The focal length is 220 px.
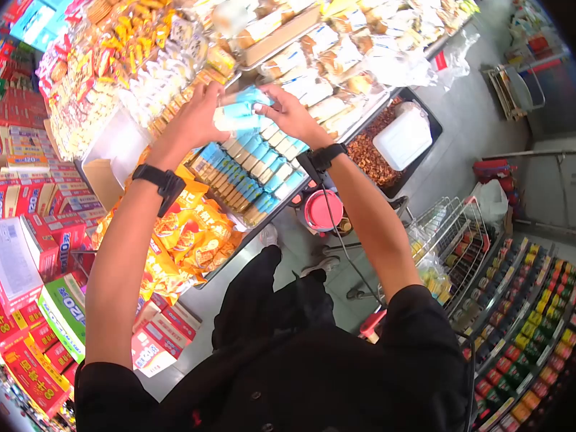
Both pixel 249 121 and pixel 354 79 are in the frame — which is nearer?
pixel 249 121

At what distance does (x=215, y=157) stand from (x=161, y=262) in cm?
29.2

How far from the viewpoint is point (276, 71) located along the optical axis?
47.4cm

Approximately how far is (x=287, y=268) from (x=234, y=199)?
3.354ft

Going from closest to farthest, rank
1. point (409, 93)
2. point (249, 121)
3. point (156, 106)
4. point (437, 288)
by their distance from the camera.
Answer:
point (249, 121) → point (156, 106) → point (437, 288) → point (409, 93)

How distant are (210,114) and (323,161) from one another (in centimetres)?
19.9

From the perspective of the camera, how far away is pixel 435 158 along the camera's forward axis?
5.318ft

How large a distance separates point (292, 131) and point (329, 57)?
1.148 ft

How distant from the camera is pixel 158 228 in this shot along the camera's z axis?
36.3 cm

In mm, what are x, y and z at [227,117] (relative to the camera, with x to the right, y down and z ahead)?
(-102, -169, 346)

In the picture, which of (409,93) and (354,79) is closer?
(354,79)

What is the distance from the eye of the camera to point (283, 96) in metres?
0.35

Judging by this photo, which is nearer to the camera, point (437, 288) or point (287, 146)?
point (287, 146)

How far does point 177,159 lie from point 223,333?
387 mm

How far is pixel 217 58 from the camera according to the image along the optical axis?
406 millimetres

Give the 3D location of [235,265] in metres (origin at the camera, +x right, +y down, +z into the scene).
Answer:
(-0.354, 0.337, 1.445)

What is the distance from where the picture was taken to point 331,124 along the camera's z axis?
55.9 cm

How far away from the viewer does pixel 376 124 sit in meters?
1.02

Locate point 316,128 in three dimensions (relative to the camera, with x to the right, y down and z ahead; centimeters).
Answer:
(5.2, -15.4, 37.1)

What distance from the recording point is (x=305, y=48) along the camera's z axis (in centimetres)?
49.5

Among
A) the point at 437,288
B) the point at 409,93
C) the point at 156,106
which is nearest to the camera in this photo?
the point at 156,106

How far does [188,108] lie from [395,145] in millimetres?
936

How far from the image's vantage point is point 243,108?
0.34 metres
